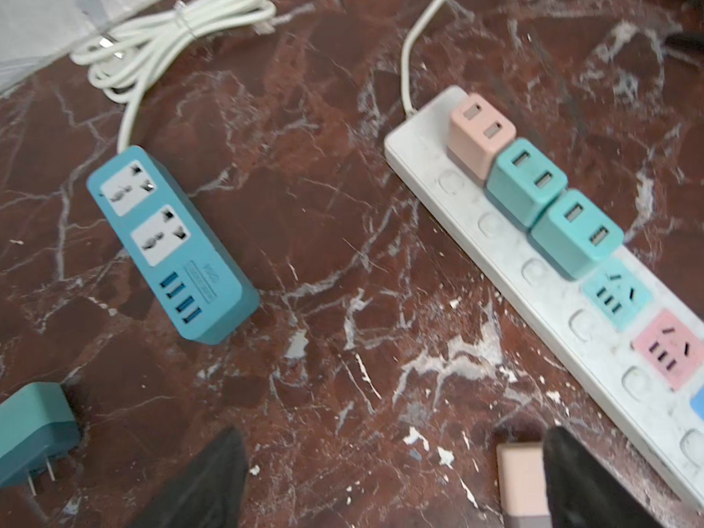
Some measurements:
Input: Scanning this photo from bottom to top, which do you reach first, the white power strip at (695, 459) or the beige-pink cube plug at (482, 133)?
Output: The white power strip
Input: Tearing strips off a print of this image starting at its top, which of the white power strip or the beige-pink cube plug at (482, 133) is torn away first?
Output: The beige-pink cube plug
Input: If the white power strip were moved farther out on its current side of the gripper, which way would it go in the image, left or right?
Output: Right
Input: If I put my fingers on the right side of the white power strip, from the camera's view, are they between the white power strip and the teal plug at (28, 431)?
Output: No
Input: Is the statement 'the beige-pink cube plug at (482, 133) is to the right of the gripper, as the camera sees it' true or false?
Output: True
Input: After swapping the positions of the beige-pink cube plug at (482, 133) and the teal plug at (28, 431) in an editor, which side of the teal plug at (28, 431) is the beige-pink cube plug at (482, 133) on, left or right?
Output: Left
